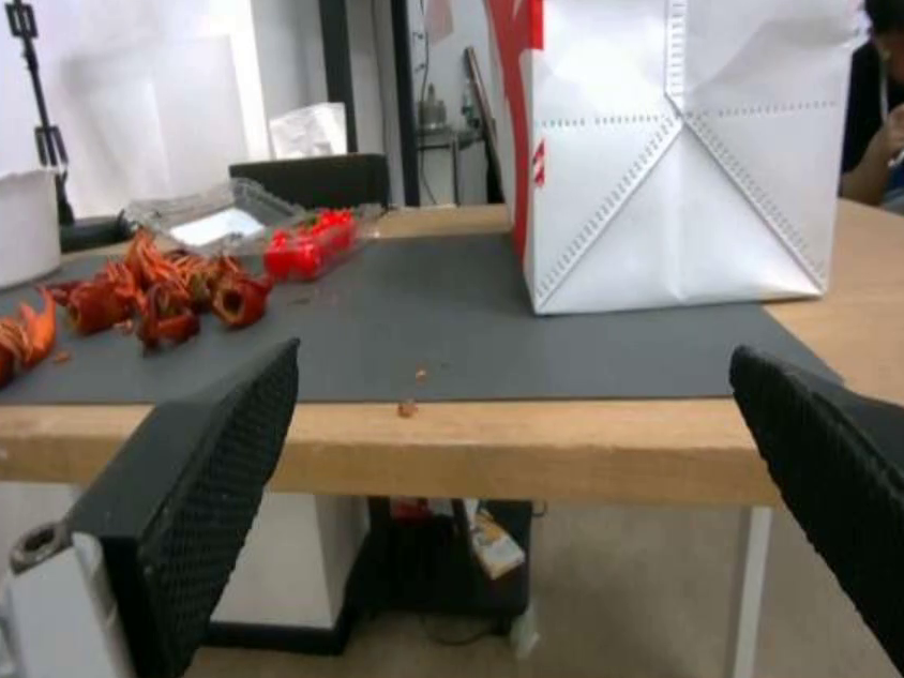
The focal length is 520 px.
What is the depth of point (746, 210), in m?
0.330
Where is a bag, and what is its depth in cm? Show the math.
Pixel: (681, 139)
Opposite edges: (527, 130), (843, 130)
Apparent span = 843 - 527 = 316 px
Real span ~ 18.9 cm
Depth = focal length * real span / apparent span = 520 * 18.9 / 316 = 31.1 cm
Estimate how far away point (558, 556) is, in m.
1.378
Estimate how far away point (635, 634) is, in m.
1.164
